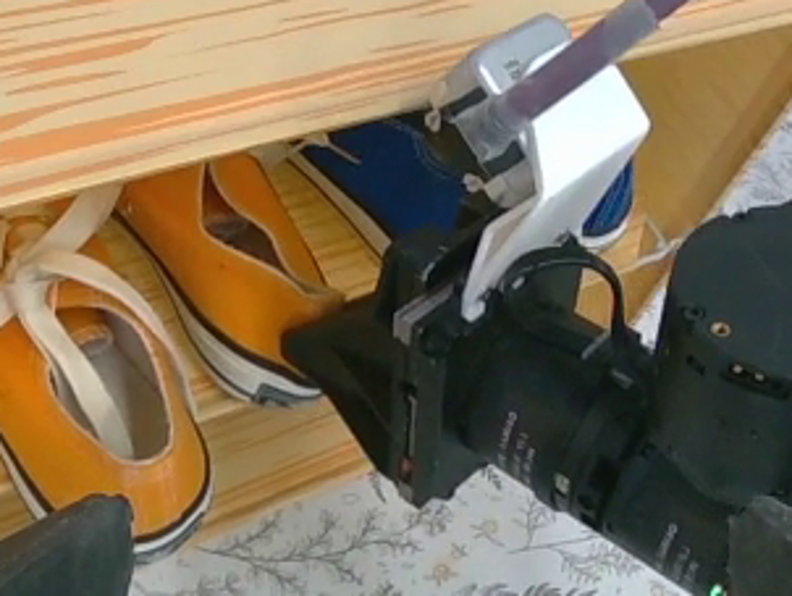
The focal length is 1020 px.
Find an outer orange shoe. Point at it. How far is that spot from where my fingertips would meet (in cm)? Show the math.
Where the fingertips would meet: pixel (425, 519), depth ≈ 14.9 cm
Outer orange shoe: pixel (216, 229), depth ≈ 41.1 cm
Ahead = object depth - fingertip depth = 41.1 - 14.9 = 26.2 cm
Right of the fingertips ≈ -9.1 cm
Down from the fingertips ≈ -8.4 cm
Distance = √(ahead² + right² + down²) = √(26.2² + (-9.1)² + (-8.4)²) = 29.0 cm
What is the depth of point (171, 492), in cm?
35.0
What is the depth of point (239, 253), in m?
0.396
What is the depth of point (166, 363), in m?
0.367
